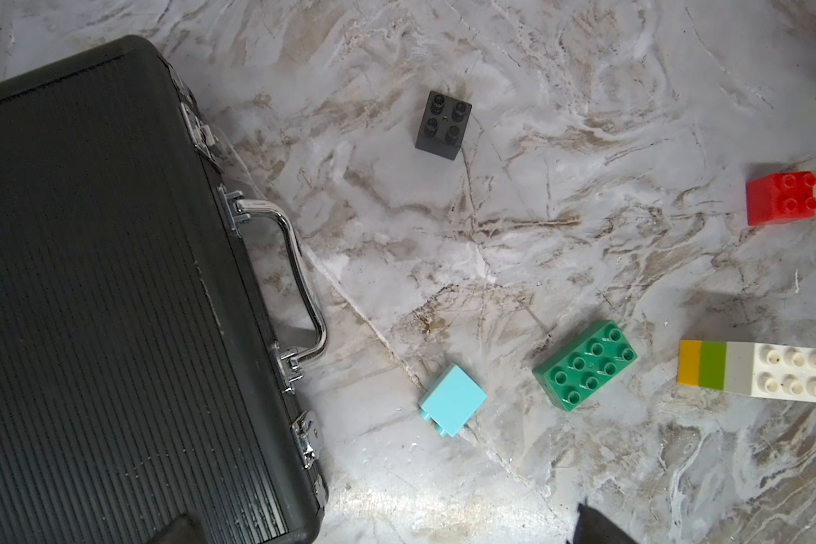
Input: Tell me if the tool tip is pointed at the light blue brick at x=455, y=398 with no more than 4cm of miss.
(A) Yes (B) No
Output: B
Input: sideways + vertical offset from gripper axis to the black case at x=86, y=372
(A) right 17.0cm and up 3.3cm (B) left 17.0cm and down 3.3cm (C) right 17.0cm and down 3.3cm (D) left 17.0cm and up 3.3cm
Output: B
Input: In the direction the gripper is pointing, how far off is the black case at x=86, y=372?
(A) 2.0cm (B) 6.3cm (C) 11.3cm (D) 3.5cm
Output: C
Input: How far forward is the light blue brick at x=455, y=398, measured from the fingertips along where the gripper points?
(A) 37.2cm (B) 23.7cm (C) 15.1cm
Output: C
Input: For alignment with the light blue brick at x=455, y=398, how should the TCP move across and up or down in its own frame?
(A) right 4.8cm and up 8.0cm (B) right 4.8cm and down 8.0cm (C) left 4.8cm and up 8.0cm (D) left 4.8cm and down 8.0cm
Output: B
